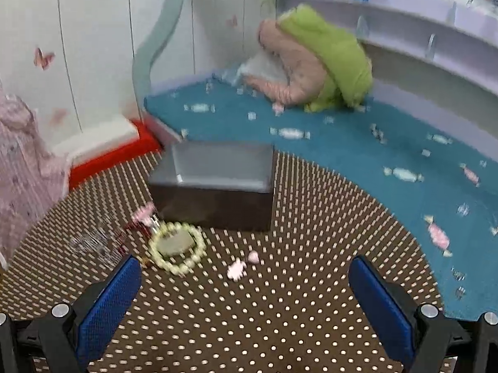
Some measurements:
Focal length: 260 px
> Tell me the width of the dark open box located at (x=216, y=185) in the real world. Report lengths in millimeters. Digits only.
140
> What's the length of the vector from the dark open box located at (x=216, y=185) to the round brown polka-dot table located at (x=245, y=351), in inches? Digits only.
6.7
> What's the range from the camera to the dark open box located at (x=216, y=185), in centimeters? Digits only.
26.9
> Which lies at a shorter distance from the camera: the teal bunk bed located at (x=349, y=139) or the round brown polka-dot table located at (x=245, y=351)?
round brown polka-dot table
